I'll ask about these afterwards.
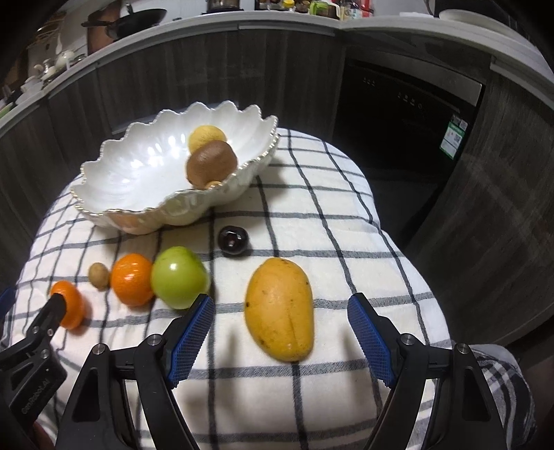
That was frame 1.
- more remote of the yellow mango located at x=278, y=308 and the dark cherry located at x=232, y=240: dark cherry
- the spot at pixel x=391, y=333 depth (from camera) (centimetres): 7.5
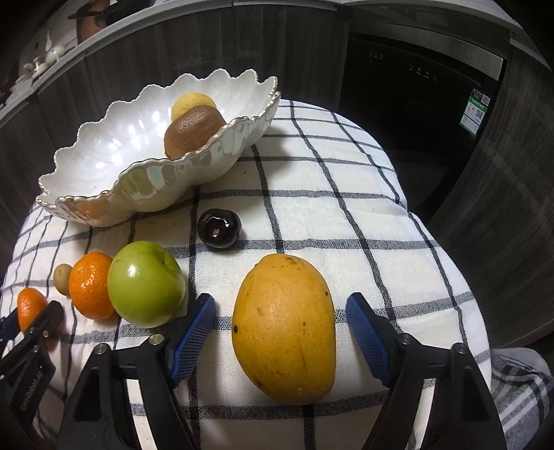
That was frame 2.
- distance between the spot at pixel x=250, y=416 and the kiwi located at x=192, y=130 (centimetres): 21.0
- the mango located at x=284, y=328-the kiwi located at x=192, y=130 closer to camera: mango
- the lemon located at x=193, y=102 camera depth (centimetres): 18.3
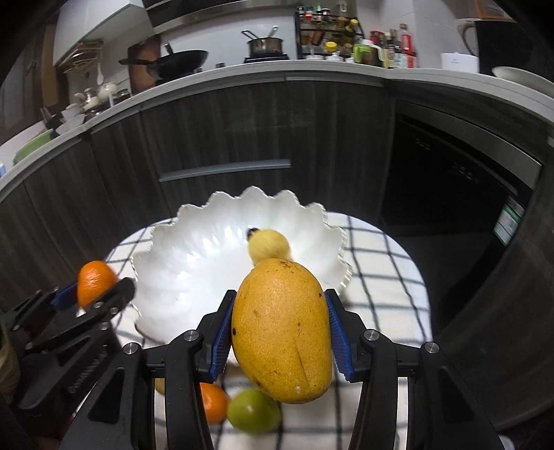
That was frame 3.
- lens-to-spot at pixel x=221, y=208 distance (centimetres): 35.7
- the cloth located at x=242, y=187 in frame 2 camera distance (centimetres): 18.0
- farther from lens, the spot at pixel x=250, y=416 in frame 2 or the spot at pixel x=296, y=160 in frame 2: spot at pixel x=296, y=160 in frame 2
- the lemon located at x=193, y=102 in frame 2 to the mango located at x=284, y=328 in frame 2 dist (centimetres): 23.1
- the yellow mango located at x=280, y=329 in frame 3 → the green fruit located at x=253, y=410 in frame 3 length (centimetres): 11.8
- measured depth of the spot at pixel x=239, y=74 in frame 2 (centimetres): 59.3
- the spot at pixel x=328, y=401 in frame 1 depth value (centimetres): 11.8
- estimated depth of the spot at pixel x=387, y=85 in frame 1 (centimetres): 41.9
